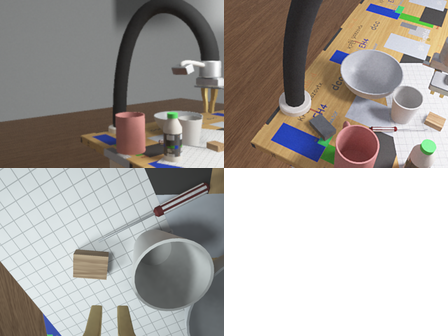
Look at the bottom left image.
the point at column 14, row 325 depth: 1.212 meters.
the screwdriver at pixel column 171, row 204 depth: 0.218 meters.
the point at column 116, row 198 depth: 0.229 meters.
